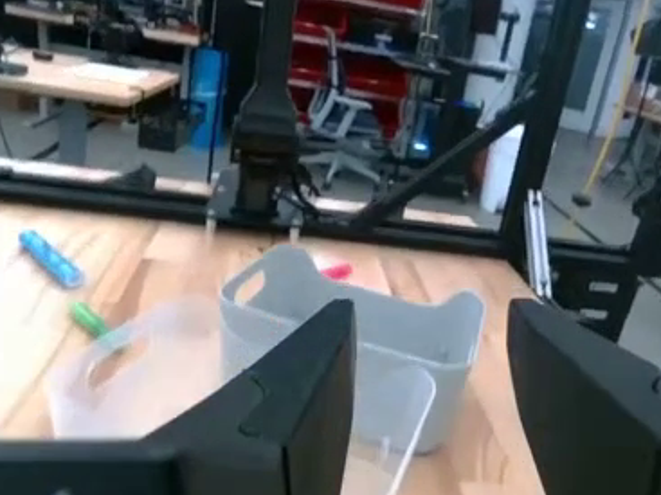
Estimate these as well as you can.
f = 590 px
Q1. Depth of the spot at pixel 588,83 from the viewer? No need to be exact. Tell me briefly.
A1. About 4.6 m.

Q2. Judging from the image, how far is the green marker at pixel 87,317 from the spot at pixel 377,263? No need to be exact. Tell me briefly.
A2. ~0.4 m

Q3. What's the z-distance of the spot at pixel 51,35 from the camera? No need to be exact. Answer in a sentence.
A3. I'd say 4.1 m.

Q4. For this image, determine the depth of the spot at pixel 377,263. No need to be exact. Answer in a sentence.
A4. That's 0.7 m.

Q5. For this image, determine the depth of the green marker at pixel 87,317. No need to be exact. Tell me briefly.
A5. Looks like 0.5 m.

